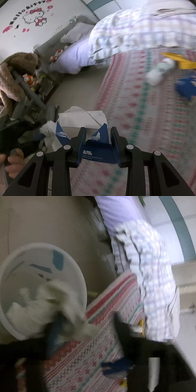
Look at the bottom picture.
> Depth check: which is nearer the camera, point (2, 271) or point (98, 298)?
Point (2, 271) is nearer.
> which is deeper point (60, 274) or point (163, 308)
Point (163, 308), it's more distant.
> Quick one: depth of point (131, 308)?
16.8 inches, roughly.
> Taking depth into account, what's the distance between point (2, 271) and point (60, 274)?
Straight line: 5.9 inches.
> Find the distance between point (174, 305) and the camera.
I'd say 19.1 inches.
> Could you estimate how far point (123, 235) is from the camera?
It's 16.9 inches away.
